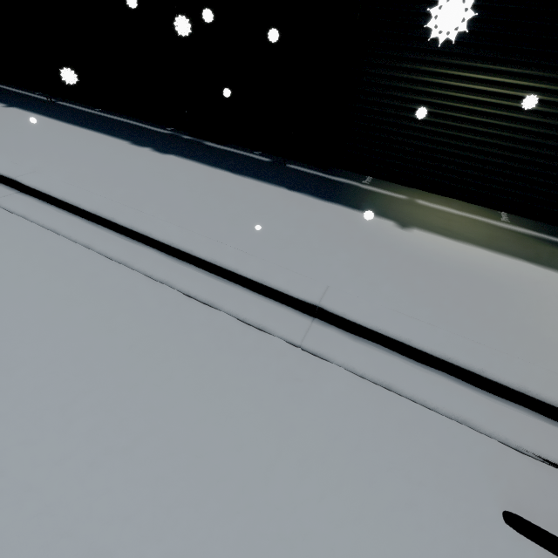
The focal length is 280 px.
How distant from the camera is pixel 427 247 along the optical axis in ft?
13.2

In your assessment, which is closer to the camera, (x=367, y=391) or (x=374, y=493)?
(x=374, y=493)

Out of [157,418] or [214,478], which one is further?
[157,418]

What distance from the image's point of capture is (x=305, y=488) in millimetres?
1924

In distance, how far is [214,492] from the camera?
1.87m

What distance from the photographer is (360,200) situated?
16.4ft

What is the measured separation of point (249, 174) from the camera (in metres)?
5.36

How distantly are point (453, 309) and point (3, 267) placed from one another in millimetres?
5116

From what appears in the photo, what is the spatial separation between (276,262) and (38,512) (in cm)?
273

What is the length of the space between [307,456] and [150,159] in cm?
564

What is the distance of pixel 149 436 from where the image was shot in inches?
81.4

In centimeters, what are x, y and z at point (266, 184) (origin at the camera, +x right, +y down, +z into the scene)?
(-23, -173, 509)

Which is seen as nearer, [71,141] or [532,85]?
[532,85]

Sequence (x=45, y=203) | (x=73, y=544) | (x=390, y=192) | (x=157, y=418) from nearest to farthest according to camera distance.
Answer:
(x=73, y=544) < (x=157, y=418) < (x=45, y=203) < (x=390, y=192)

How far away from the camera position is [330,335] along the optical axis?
287cm

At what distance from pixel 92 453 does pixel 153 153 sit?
5462mm

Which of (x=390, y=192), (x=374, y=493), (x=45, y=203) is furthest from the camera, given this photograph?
(x=390, y=192)

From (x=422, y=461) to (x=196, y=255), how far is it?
2.92m

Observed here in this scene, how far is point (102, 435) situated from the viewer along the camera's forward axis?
2.04 meters

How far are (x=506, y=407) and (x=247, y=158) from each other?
585cm

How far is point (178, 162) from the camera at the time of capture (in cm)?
546

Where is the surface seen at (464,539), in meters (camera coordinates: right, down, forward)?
(1.20, 1.69, 1.81)

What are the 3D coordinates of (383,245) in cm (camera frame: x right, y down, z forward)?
(146, -47, 391)
